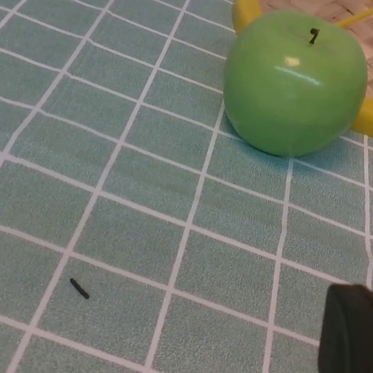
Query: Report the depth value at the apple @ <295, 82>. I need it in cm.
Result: 29.0 centimetres
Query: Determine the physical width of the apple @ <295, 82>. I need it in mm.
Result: 76 millimetres
